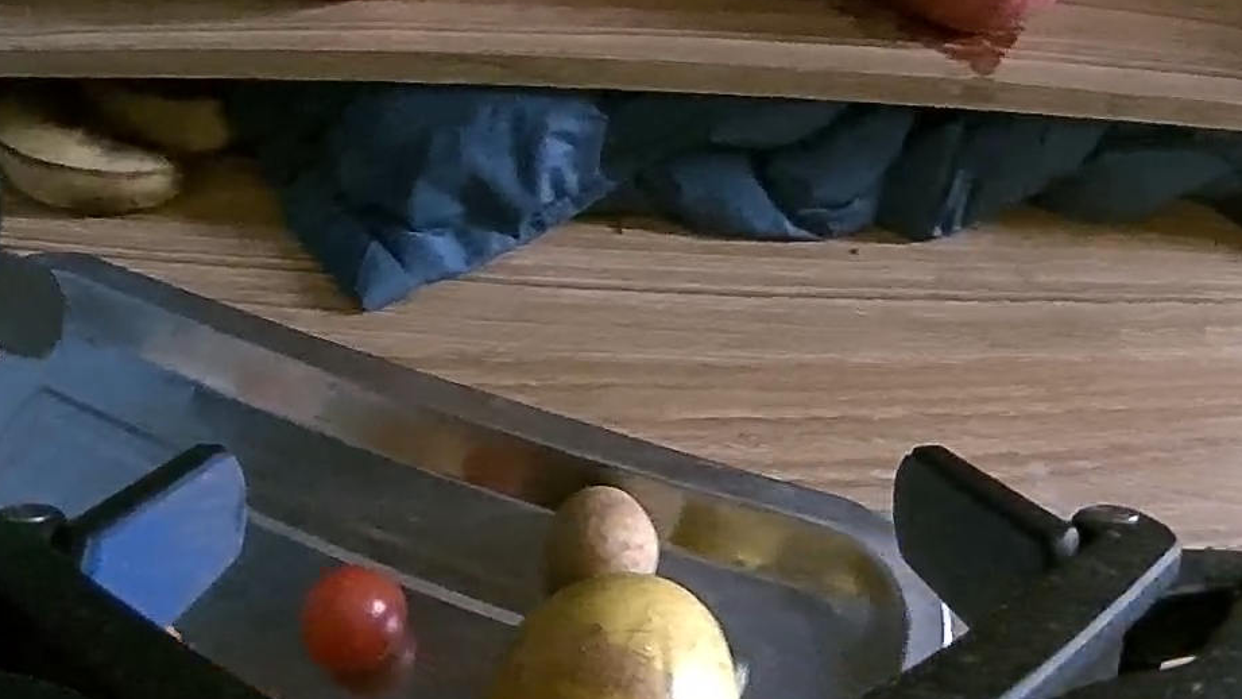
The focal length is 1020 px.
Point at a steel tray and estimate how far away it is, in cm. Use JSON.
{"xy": [424, 431], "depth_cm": 26.5}
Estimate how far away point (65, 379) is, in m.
0.282
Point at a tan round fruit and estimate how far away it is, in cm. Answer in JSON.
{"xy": [602, 532], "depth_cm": 22.8}
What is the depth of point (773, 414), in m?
0.284
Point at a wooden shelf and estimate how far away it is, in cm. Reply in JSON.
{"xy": [1233, 80], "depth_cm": 30.3}
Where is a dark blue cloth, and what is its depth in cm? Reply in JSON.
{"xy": [761, 174], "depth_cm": 33.6}
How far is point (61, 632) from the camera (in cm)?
6.7
